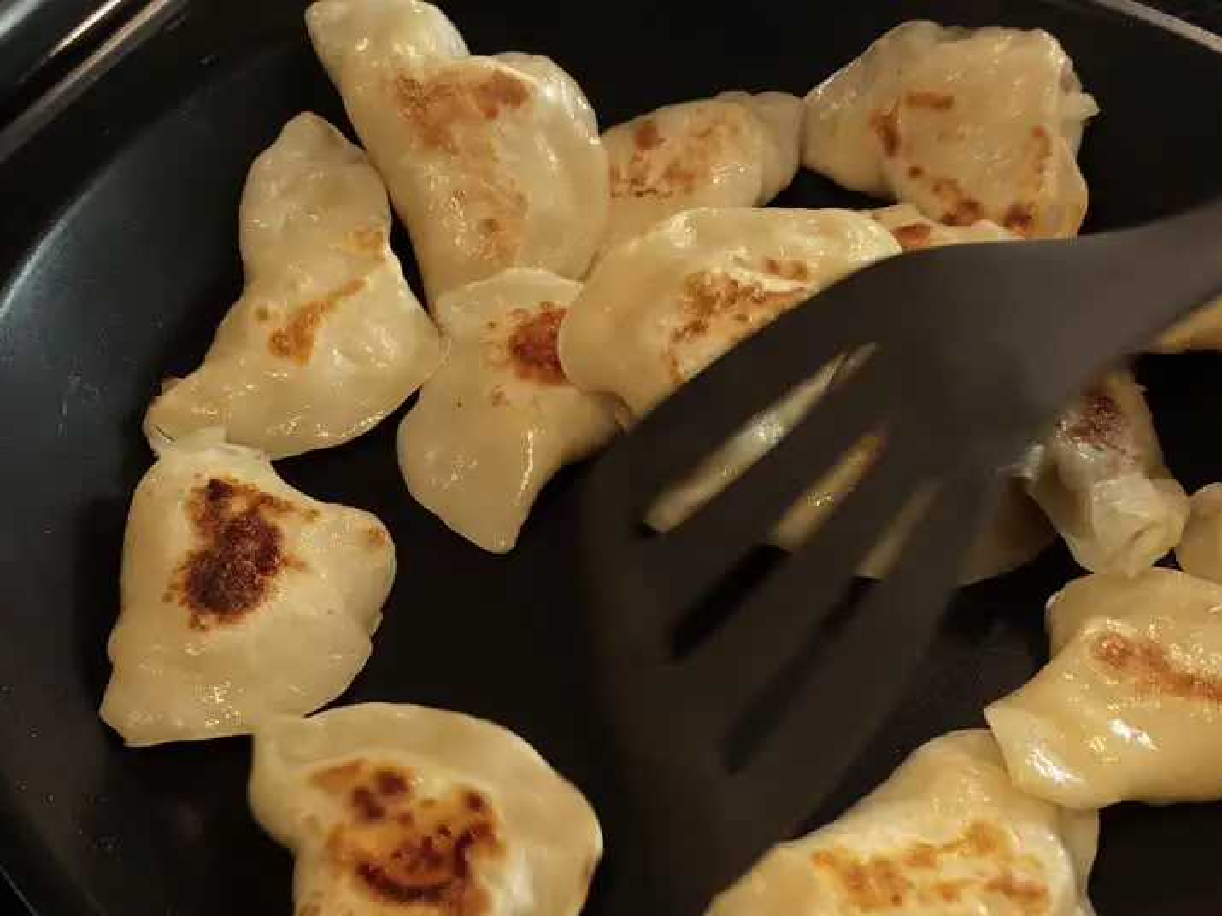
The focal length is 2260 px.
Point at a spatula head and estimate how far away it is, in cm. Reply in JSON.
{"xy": [800, 622], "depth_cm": 33.2}
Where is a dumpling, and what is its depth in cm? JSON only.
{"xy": [1195, 698], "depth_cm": 35.4}
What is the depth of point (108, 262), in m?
0.406
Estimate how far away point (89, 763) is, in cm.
35.5
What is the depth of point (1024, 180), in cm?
42.2
